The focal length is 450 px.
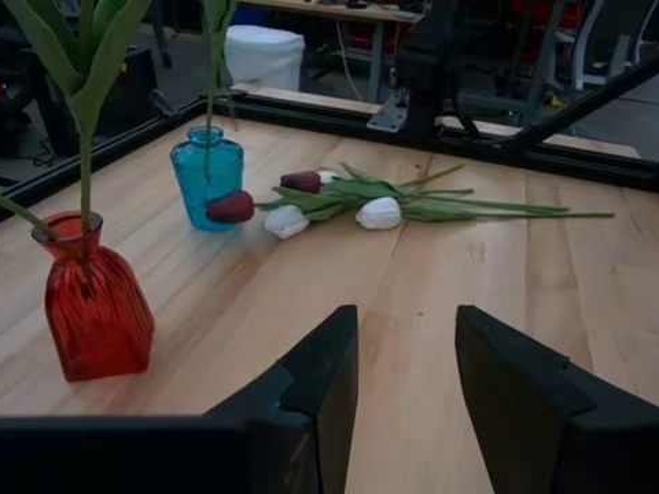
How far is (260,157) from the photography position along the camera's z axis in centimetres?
64.2

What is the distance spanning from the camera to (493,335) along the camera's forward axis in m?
0.08

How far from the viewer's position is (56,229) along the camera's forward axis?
11.26 inches

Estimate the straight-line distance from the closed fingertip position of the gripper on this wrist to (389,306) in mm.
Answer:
290

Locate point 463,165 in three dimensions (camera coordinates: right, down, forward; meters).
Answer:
(0.198, -0.121, 0.642)

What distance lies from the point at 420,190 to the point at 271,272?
0.822 feet

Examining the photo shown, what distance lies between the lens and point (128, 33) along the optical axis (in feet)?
0.67

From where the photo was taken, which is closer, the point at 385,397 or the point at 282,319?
the point at 385,397

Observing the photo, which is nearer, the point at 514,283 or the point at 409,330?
the point at 409,330

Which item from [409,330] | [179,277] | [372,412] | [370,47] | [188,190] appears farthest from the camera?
[370,47]

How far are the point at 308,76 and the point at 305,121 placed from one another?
2975mm

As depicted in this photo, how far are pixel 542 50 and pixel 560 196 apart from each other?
2.26 meters

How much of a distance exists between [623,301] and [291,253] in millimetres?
330

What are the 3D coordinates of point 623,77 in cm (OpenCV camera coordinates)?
(38.3, -22.1, 54.4)

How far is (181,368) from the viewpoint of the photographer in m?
0.34

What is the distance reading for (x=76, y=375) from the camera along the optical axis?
0.32 meters

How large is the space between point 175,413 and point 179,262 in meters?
0.17

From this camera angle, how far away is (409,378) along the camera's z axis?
33.0 centimetres

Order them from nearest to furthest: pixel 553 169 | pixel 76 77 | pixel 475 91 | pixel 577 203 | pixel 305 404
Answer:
pixel 305 404 → pixel 76 77 → pixel 577 203 → pixel 553 169 → pixel 475 91

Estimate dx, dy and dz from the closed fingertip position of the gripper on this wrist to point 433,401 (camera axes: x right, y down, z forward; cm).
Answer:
(5.5, 9.1, 20.5)

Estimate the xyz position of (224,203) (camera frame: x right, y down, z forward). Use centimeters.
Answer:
(-10.0, -4.2, 44.0)

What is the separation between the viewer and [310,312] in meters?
0.39

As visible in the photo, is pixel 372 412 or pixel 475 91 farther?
pixel 475 91

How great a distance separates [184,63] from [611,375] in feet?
13.28

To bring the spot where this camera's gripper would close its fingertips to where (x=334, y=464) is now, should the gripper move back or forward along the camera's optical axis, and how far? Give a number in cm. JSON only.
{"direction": "back", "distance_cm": 3.3}

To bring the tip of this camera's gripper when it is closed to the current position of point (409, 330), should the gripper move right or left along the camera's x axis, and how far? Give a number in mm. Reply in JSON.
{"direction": "right", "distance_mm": 48}

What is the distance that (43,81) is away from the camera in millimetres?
2286
